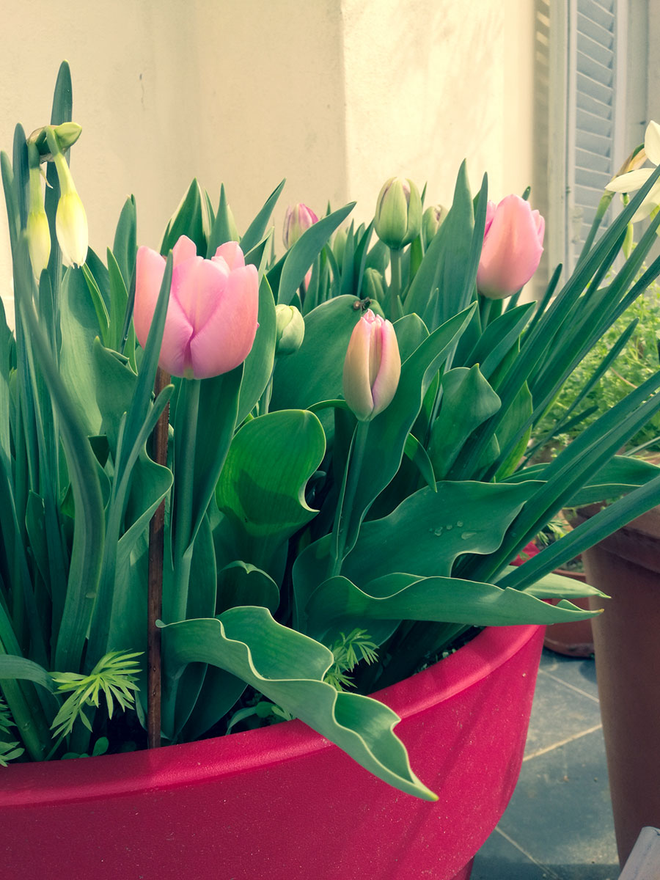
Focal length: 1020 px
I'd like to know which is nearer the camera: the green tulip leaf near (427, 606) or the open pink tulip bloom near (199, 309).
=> open pink tulip bloom
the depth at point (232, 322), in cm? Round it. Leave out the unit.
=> 44
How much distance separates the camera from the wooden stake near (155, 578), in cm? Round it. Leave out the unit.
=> 49
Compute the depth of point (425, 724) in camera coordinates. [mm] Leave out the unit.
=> 534
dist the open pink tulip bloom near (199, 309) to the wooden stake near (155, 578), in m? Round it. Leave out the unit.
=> 0.14
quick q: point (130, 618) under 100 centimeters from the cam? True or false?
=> true
